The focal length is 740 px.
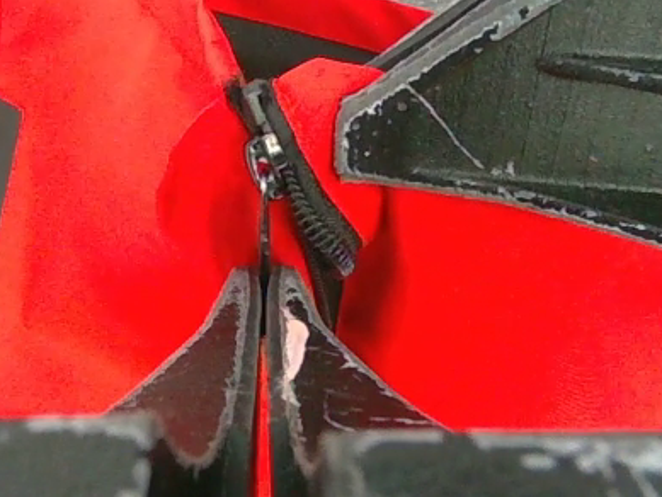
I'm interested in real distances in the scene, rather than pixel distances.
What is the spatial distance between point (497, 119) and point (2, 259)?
22.9 centimetres

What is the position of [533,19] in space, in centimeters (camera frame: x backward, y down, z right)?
(-9.8, -3.1, 2.7)

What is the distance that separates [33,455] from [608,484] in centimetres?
2.6

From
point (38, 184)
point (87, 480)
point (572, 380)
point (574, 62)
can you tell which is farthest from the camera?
point (38, 184)

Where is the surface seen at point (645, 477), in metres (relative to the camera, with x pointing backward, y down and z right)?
(-0.034, 0.010, 0.014)

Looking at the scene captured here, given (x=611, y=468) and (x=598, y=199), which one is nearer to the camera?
(x=611, y=468)

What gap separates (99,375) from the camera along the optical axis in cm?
27.2

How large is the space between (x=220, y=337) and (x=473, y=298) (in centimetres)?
15.0

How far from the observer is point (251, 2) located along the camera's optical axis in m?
0.305

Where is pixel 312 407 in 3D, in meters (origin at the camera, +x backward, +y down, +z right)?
(-0.083, 0.017, -0.002)

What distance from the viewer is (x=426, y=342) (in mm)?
245

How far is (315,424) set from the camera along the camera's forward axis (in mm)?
78

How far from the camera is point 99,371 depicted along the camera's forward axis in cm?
27.2

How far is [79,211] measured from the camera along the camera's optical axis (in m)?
0.254

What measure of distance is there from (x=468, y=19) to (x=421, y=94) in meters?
0.013

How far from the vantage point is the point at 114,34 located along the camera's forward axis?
0.231 meters

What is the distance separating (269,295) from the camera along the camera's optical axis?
0.131 meters

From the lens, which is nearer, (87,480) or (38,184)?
(87,480)

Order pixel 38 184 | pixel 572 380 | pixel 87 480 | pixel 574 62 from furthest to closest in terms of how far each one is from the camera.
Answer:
pixel 38 184, pixel 572 380, pixel 574 62, pixel 87 480

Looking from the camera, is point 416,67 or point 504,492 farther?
point 416,67

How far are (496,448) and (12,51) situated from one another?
26.6 centimetres

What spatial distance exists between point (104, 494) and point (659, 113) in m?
0.096

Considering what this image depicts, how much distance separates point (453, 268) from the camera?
243 millimetres
